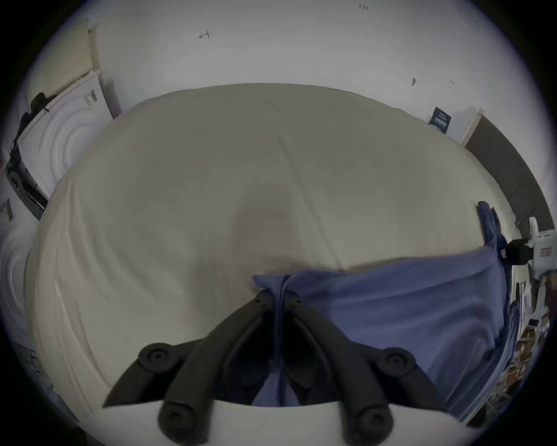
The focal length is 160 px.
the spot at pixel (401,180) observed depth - 19.3 cm
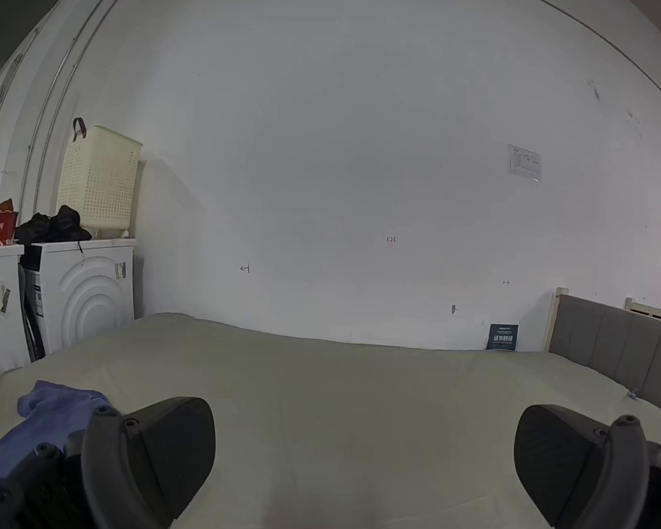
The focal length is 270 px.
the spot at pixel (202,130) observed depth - 117.5 cm
